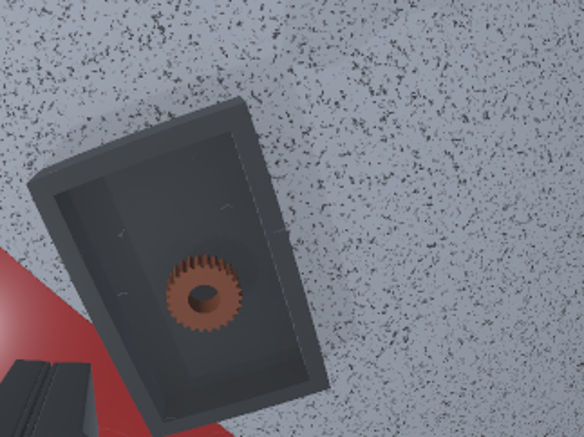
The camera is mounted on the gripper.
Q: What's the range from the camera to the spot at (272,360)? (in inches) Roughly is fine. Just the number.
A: 8
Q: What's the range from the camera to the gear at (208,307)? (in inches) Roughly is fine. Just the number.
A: 7
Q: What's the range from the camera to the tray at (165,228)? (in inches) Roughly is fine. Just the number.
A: 7
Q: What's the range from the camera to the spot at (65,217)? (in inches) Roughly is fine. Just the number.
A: 6
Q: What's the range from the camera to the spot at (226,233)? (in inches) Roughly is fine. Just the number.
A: 7
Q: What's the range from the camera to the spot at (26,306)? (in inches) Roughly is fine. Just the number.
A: 7
